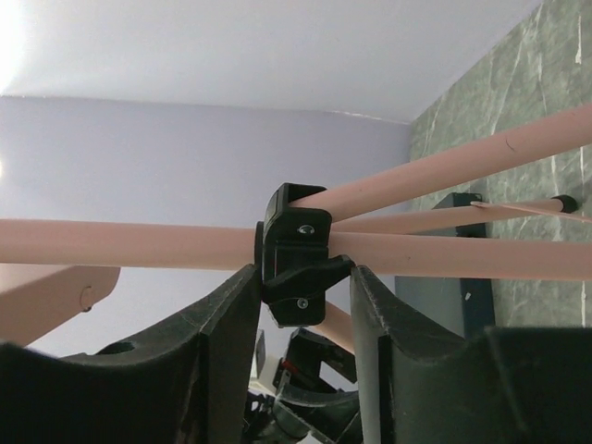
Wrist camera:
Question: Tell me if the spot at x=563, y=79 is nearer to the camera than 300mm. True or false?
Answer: False

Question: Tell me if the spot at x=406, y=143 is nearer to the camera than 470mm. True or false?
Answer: False

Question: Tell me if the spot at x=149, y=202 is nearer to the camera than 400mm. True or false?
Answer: False

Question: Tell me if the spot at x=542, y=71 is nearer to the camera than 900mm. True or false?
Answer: True

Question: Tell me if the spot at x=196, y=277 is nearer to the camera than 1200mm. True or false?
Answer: True

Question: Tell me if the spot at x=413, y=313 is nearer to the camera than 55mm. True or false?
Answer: False

